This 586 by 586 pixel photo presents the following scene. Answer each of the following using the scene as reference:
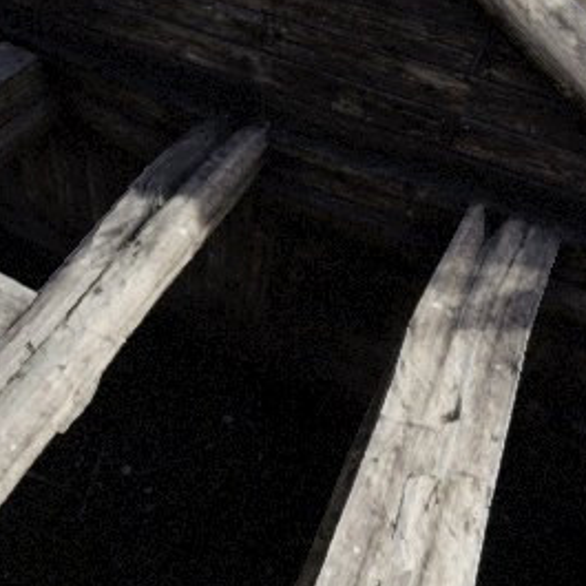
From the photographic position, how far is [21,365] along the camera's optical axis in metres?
3.86

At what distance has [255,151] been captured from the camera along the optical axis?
5272 millimetres

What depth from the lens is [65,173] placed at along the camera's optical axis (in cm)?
720

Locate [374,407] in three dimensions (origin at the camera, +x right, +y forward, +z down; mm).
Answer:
(446, 4498, 644)

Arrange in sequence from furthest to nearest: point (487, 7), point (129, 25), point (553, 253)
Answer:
1. point (129, 25)
2. point (553, 253)
3. point (487, 7)

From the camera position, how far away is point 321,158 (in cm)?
533

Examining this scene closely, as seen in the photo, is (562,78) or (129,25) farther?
(129,25)

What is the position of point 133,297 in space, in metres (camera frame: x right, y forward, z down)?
(-0.99, 4.27, 0.01)

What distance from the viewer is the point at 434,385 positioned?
13.4ft

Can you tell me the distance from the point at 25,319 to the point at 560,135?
353 centimetres

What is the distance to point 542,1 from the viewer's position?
4.12m

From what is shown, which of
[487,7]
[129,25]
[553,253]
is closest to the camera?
[487,7]

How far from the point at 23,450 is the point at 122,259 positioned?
50.7 inches

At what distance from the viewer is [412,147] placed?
5.17 metres

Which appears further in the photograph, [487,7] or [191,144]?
[191,144]

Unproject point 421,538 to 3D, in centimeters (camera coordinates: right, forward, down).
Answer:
(55, 362, 110)

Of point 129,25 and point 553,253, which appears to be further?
point 129,25

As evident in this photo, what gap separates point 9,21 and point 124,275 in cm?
311

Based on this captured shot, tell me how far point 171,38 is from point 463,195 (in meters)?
2.50

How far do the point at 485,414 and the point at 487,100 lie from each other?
2.03m

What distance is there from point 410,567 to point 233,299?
4377 mm

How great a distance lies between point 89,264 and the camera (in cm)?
430

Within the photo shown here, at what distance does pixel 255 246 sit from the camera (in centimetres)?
672
